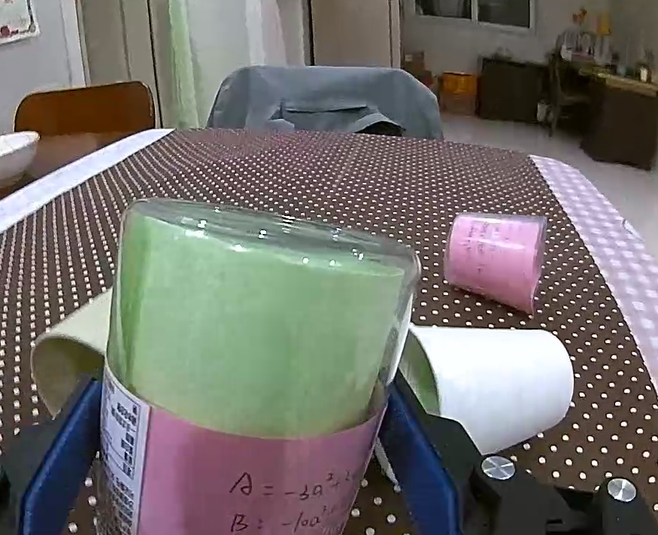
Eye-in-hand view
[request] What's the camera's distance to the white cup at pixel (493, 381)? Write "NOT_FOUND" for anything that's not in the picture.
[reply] 178 mm.
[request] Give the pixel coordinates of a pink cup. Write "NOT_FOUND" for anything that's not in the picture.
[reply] (497, 261)
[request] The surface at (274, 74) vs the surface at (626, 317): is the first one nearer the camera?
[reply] No.
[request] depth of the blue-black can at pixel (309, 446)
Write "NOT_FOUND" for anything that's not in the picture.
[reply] NOT_FOUND
